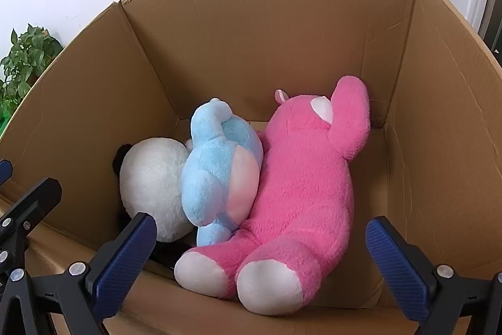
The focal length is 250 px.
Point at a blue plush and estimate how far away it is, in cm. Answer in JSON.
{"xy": [219, 179], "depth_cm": 23.9}
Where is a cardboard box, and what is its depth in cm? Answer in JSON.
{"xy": [451, 163], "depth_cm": 16.2}
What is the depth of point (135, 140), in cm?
37.2
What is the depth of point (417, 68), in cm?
23.6
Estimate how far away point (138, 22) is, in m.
0.315
